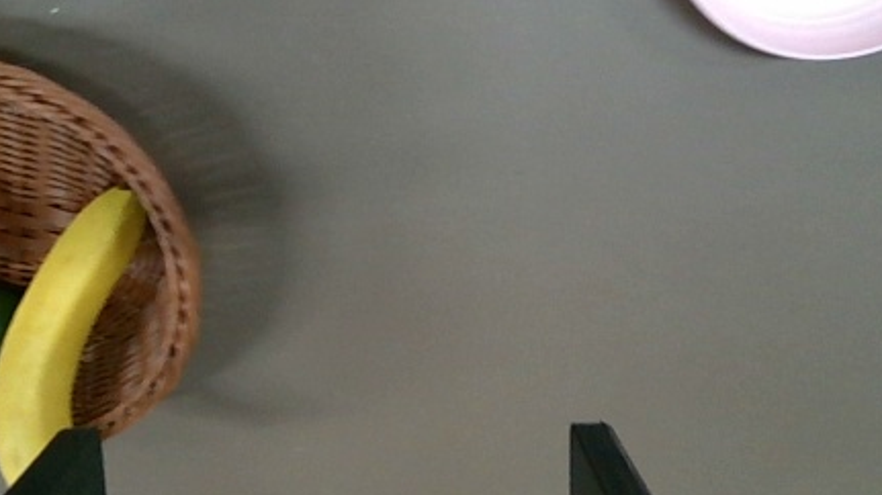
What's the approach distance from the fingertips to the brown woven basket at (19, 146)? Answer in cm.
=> 30.9
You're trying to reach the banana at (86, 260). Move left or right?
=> left
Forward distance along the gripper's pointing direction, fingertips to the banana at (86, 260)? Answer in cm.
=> 27.8
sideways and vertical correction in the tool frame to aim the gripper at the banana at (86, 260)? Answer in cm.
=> left by 15.6; down by 3.4
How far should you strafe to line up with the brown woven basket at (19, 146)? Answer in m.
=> left by 0.205
